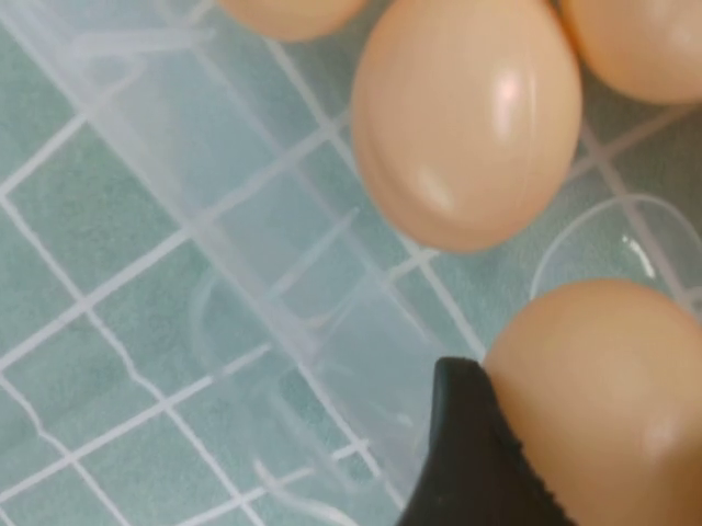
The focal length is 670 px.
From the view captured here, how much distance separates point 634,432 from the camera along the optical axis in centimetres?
10.0

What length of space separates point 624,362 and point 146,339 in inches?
5.54

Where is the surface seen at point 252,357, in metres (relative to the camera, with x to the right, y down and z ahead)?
(-0.029, 0.025, 0.191)

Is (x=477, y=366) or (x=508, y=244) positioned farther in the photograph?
(x=508, y=244)

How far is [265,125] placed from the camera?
0.527 ft

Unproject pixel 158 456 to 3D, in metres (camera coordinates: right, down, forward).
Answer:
(-0.062, 0.060, 0.214)

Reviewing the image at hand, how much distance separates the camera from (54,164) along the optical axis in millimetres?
190

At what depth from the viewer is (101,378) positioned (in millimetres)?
209

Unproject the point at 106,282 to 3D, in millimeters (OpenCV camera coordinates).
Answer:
(-72, 4, 195)

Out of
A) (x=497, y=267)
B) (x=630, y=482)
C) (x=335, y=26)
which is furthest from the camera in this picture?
(x=497, y=267)

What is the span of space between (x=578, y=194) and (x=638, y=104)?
0.85 inches

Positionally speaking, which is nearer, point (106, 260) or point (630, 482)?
point (630, 482)

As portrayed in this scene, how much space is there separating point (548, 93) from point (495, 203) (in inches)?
0.67

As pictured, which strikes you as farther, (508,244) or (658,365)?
(508,244)

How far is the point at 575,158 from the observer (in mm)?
144

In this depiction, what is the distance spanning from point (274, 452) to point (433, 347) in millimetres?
64

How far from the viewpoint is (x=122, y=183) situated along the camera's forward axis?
182mm

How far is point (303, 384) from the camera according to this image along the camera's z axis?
0.190 m

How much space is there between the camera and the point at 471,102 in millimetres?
93

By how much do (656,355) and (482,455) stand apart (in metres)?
0.038

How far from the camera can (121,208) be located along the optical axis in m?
0.185

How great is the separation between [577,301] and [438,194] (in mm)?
29

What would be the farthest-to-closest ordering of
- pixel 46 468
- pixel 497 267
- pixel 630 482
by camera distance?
pixel 46 468
pixel 497 267
pixel 630 482
